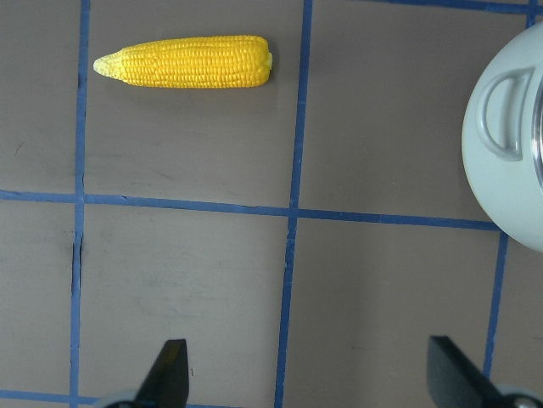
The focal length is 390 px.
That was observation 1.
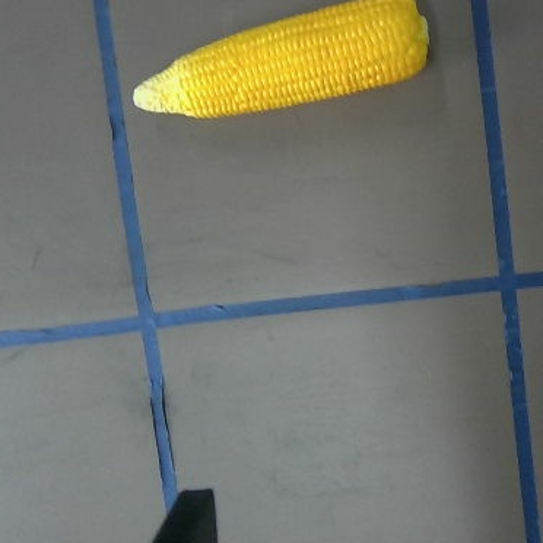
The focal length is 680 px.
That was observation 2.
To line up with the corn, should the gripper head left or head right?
left

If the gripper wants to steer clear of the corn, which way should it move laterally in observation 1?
right

